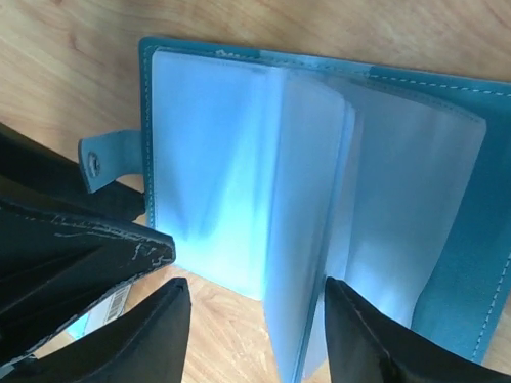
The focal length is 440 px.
### Teleop check — nudging the hand 6.3 cm forward, would it still be short of the light blue card holder at column 351, row 161? True or false?
false

### distance left right from fingers to the light blue card holder at column 351, row 161 in cm? Digits only. Count right as positive.
3.7

